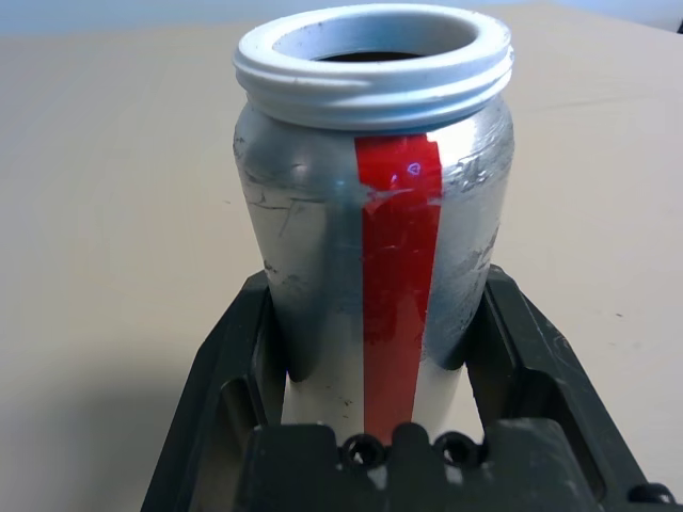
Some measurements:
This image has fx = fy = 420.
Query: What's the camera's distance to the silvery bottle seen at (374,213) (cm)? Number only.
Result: 6.3
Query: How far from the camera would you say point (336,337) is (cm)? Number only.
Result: 8.1
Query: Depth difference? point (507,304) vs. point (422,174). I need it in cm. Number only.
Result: 2.7
